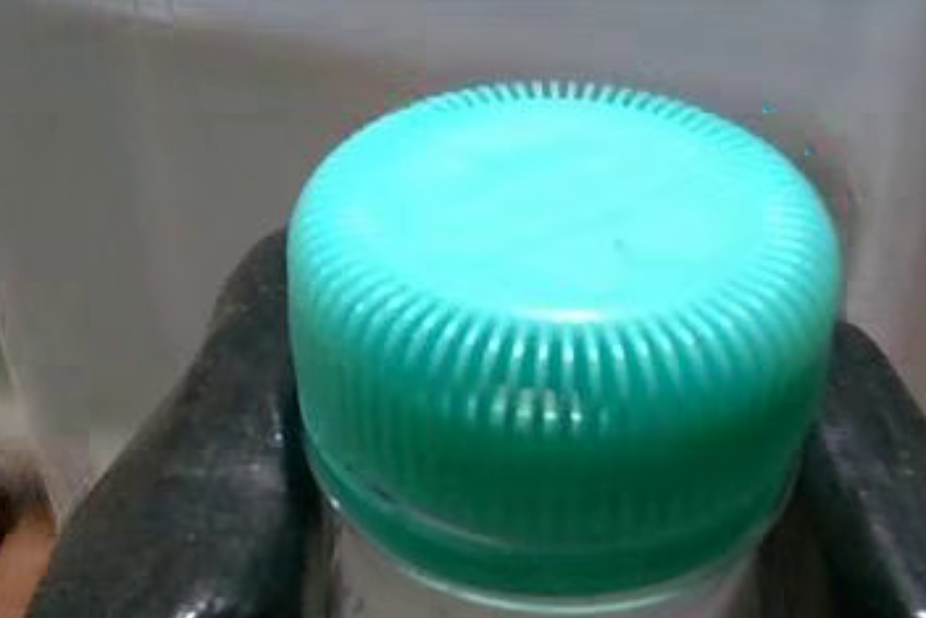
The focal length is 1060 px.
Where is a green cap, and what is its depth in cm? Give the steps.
Pixel: (564, 290)
Edges: (293, 340), (829, 340)
Size in pixels = 829 - 293 = 536 px
Physical size: about 3.2 cm
Depth = focal length * physical size / size in pixels = 1060 * 3.2 / 536 = 6.3 cm
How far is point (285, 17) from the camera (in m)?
0.317
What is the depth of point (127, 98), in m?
0.368
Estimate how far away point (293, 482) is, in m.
0.062
